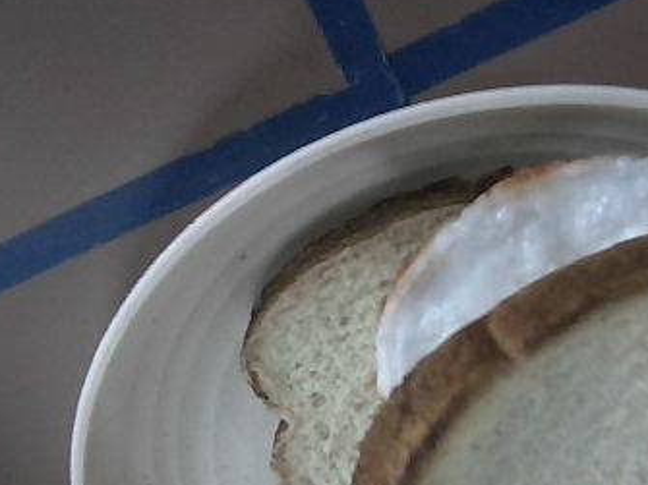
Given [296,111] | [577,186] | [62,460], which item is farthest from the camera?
[62,460]

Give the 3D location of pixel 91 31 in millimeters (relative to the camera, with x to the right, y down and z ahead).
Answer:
(-46, -41, 183)

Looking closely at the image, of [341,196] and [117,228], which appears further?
[117,228]

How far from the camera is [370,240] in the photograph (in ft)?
0.586

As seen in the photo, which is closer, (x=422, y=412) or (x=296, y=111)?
(x=422, y=412)

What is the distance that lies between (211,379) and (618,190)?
0.327 ft

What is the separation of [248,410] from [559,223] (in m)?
0.088

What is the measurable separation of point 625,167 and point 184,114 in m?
0.088

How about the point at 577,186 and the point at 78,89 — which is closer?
the point at 577,186

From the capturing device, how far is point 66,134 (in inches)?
7.56

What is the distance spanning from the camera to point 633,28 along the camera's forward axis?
0.177 metres

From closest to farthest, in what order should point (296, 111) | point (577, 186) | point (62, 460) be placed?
point (577, 186) < point (296, 111) < point (62, 460)

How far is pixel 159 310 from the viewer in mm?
185

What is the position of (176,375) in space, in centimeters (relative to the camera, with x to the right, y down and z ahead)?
(-3.3, 3.0, 20.4)

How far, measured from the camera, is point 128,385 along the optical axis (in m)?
0.194

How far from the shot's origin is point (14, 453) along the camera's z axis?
228 mm

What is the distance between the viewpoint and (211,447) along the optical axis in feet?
0.713

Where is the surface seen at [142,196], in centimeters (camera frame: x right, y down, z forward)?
(-3.9, -1.0, 19.7)

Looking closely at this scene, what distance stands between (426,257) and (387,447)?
0.041 meters

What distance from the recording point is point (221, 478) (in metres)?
0.222

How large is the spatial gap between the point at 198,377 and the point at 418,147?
7.6 cm

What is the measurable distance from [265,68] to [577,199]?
6.7 centimetres

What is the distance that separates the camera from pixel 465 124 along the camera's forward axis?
16.9cm
